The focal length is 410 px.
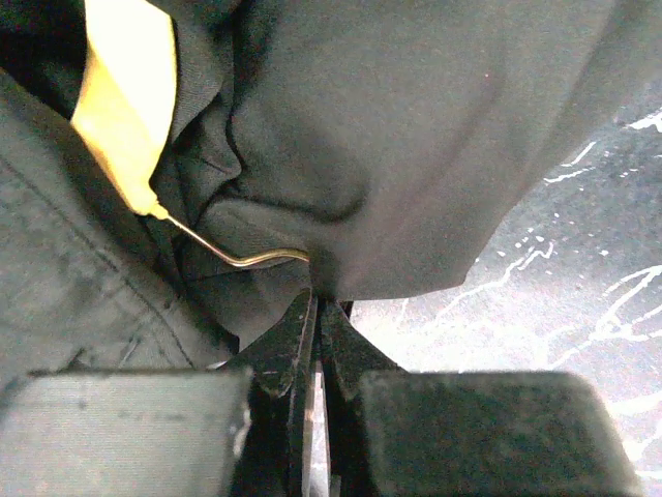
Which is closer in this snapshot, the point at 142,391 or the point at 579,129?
the point at 142,391

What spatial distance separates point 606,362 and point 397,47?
16.9 centimetres

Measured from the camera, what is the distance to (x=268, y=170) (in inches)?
5.57

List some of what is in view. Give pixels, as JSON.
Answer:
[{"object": "thin bent wire", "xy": [238, 261]}, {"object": "yellow hanger", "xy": [119, 93]}]

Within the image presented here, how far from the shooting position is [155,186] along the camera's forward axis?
12.6 cm

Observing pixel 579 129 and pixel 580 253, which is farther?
pixel 580 253

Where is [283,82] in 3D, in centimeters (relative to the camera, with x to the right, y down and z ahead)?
(-1.2, -5.3, 12.8)

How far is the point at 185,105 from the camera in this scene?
0.380ft

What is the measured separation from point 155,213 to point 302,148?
5.1cm

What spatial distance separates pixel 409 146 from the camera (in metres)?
0.134

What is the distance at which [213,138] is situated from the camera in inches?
5.22

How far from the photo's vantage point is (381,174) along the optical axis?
13.6cm

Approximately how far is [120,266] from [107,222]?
0.47 inches

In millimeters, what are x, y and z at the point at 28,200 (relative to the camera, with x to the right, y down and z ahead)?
(-63, -11, 86)

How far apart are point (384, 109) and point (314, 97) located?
0.073 feet

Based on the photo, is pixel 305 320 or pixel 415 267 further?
pixel 415 267

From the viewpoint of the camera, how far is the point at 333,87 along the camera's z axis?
127 mm

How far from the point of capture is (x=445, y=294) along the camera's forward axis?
0.575 ft
